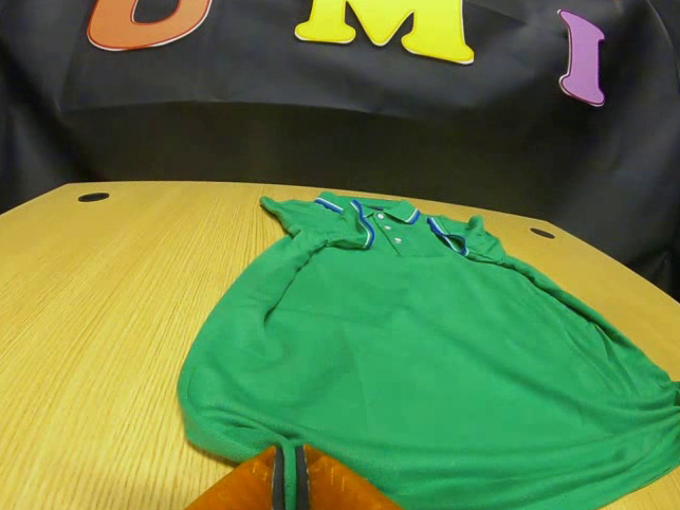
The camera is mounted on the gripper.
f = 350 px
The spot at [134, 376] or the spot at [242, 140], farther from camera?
the spot at [242, 140]

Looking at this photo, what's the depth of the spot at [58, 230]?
320 mm

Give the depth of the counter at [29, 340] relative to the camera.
154 mm

